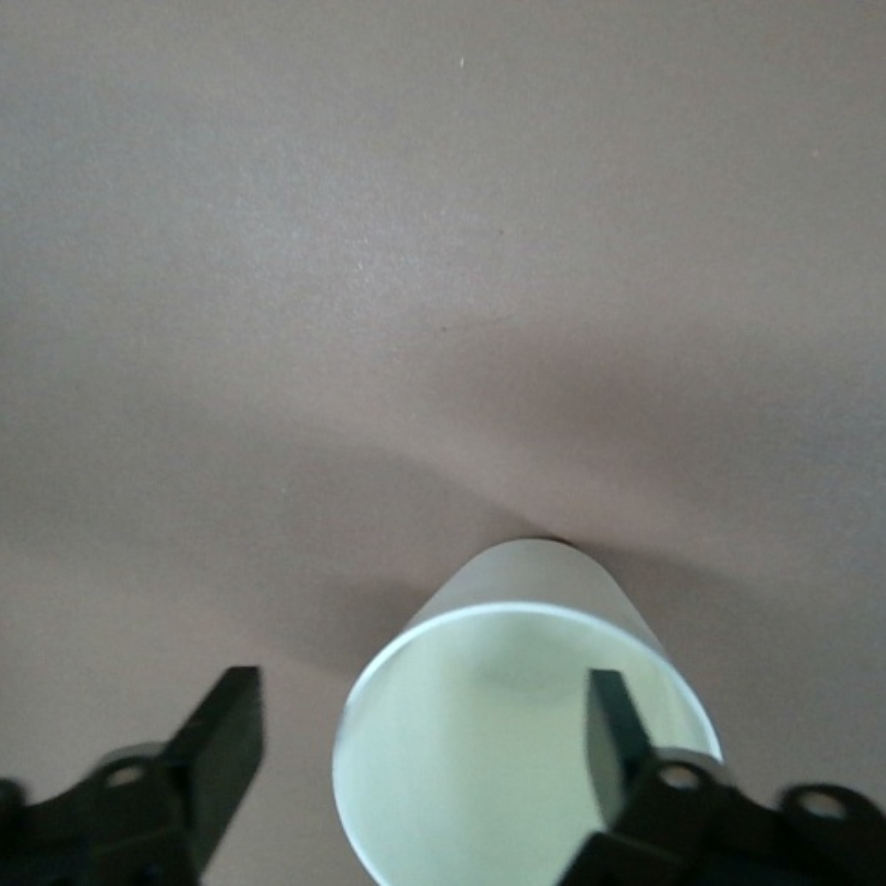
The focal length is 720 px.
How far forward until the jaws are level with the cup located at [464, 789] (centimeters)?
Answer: 1.7
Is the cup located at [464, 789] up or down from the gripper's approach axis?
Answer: down
